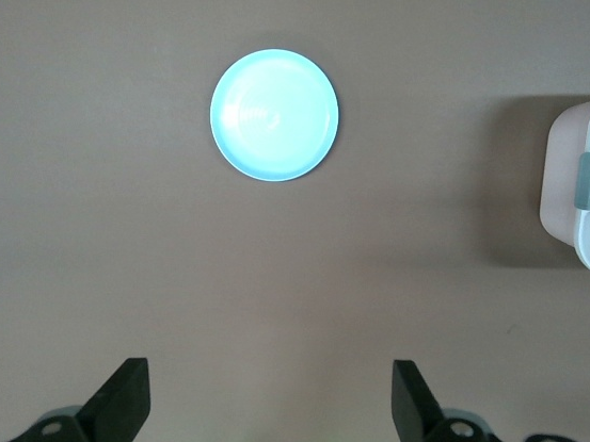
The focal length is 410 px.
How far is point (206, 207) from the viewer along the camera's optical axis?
64.1 cm

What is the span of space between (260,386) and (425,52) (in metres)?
0.582

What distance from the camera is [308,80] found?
0.589 meters

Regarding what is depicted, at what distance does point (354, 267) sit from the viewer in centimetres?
64.8

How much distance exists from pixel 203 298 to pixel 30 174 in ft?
1.092

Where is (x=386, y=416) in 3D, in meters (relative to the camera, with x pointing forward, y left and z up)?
(0.691, -0.155, -0.332)

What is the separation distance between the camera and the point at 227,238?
0.649 meters

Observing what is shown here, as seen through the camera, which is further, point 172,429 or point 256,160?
point 172,429

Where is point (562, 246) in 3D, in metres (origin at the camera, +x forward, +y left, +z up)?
(0.629, -0.412, -0.040)

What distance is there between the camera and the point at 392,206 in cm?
62.9

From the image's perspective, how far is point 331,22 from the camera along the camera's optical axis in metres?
0.588

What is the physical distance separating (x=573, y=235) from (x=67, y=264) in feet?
2.382

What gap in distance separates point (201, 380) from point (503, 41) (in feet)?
2.306

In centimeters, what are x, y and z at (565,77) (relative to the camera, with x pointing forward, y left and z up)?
(58.6, -38.7, 20.6)

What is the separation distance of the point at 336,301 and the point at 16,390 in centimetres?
57.8

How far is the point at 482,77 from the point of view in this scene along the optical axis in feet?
1.940

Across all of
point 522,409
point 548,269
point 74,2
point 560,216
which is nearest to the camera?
point 560,216

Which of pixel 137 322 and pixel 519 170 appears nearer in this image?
pixel 519 170

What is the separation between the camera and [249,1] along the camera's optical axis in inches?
23.13

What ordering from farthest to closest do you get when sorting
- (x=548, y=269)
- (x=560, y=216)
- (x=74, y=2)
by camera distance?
(x=548, y=269) > (x=74, y=2) > (x=560, y=216)

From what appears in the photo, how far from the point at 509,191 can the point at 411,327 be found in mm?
259

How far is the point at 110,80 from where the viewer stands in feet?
2.015

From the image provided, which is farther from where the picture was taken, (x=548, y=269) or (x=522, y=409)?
(x=522, y=409)
